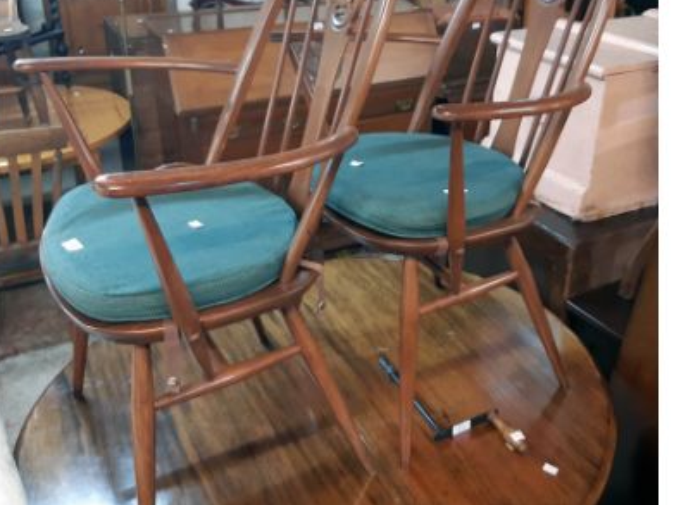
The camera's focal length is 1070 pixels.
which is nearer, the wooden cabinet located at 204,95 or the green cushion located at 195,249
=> The green cushion
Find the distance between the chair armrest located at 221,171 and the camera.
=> 1.42 m
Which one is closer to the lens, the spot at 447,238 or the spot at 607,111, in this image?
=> The spot at 447,238
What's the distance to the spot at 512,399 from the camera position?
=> 1.91 m
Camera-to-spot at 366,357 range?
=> 2.01 m
